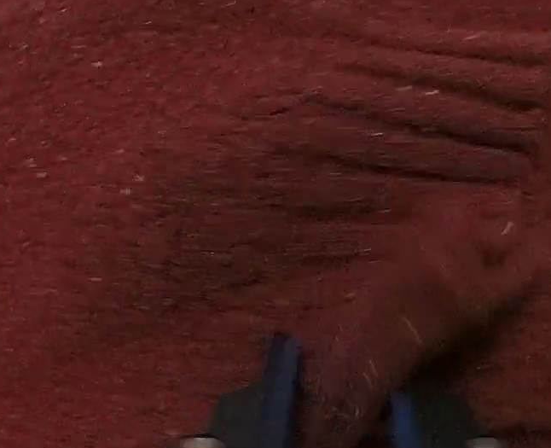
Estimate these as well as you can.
(1) Quick one: depth of point (107, 36)? [centimetres] No need to be exact. Just the number.
Solution: 16
(2) Quick one: depth of point (130, 193)? [centimetres] No need to be exact. Just the number.
Solution: 14
(3) Quick one: depth of point (27, 329)? [centimetres] No need to be exact. Just the number.
Solution: 14
(4) Quick one: depth of point (535, 407)? [centimetres] No need to be exact. Just the number.
Solution: 11
